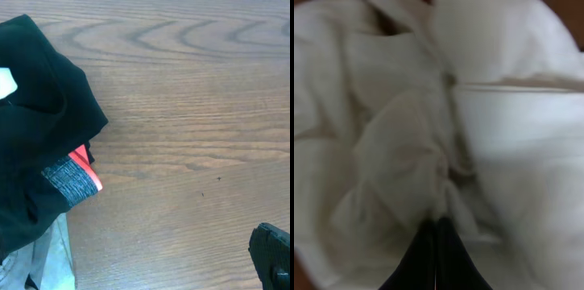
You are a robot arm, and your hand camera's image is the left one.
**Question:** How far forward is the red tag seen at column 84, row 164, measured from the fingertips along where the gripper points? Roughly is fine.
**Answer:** about 0.19 m

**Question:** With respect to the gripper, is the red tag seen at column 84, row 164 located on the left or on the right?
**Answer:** left

